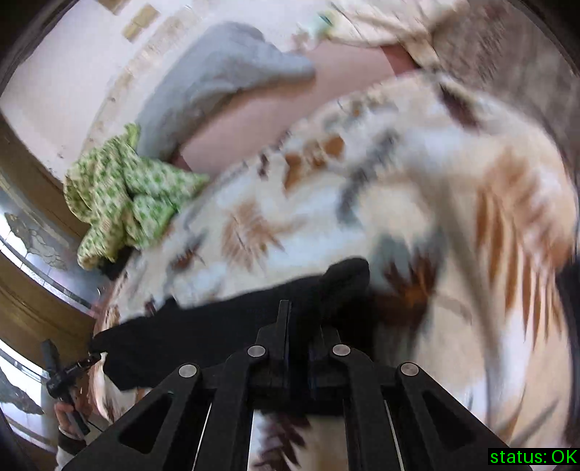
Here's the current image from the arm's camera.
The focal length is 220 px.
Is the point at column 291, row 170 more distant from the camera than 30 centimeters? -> Yep.
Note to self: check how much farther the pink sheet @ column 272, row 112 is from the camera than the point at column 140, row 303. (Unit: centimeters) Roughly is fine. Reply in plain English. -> The pink sheet @ column 272, row 112 is farther from the camera than the point at column 140, row 303 by 8 centimeters.
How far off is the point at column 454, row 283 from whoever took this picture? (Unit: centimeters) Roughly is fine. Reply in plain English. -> In this image, the depth of the point at column 454, row 283 is roughly 14 centimeters.
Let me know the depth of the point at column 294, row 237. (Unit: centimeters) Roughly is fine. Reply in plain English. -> In this image, the depth of the point at column 294, row 237 is roughly 28 centimeters.
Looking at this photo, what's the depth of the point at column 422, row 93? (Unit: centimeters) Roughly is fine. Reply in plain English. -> From the lens, the point at column 422, row 93 is about 30 centimeters away.
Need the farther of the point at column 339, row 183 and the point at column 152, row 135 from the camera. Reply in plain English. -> Between the point at column 339, row 183 and the point at column 152, row 135, the greater distance from the camera belongs to the point at column 152, row 135.
